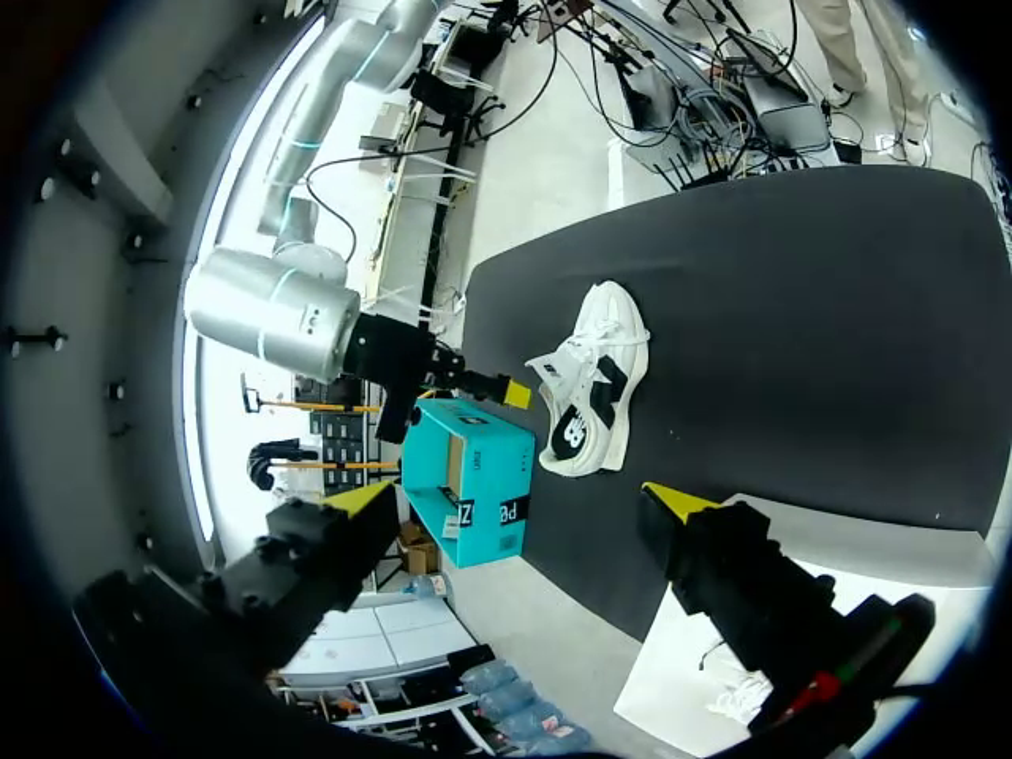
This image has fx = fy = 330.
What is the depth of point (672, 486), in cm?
39.6
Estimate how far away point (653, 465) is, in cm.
42.6
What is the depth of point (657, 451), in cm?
42.4
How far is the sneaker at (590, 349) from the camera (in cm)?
47.0
